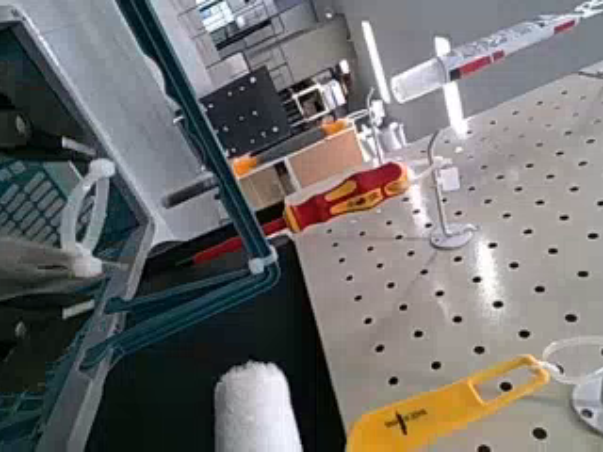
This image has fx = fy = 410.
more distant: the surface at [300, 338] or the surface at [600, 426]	The surface at [300, 338]
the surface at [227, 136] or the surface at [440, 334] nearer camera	The surface at [440, 334]
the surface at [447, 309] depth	30.4 cm
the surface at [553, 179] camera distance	38.2 cm
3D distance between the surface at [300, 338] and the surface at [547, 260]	19.4 cm
